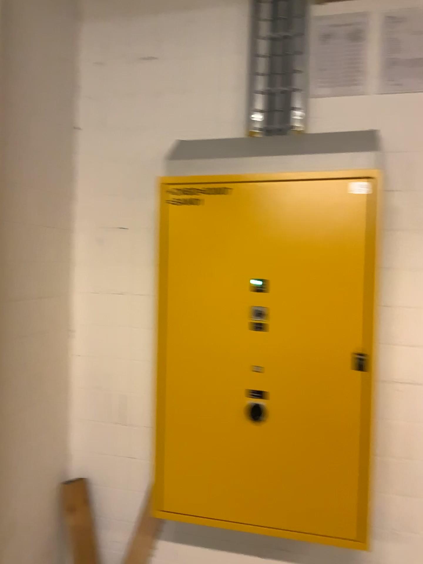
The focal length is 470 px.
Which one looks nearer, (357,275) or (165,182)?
(357,275)

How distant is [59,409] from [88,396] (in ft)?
0.70

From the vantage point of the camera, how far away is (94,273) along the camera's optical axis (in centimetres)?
220

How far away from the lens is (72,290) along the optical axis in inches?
82.9

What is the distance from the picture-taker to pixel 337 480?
5.31ft

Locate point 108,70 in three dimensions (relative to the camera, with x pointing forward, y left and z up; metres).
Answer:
(2.18, 0.48, 0.95)

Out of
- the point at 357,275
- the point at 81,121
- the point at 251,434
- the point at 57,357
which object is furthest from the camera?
the point at 81,121

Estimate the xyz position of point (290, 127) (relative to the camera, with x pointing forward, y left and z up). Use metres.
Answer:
(1.94, -0.33, 0.61)

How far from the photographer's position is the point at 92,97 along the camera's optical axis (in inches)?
86.3

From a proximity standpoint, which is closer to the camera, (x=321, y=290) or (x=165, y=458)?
(x=321, y=290)

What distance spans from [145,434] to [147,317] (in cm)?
54

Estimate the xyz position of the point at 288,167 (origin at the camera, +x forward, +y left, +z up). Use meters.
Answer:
(1.69, -0.28, 0.39)

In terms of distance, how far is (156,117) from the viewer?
212cm

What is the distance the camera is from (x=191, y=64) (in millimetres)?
2074

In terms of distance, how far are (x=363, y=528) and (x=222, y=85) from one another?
1.81m

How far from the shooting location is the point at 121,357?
7.17 ft

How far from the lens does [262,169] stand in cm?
171

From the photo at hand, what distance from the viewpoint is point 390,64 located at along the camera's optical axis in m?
1.84

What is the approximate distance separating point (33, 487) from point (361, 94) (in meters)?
2.02

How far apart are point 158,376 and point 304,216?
1.00 m

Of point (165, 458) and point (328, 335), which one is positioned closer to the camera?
point (328, 335)

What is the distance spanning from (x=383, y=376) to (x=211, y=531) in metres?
1.01

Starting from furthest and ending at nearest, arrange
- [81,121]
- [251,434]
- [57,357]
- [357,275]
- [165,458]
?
[81,121]
[57,357]
[165,458]
[251,434]
[357,275]
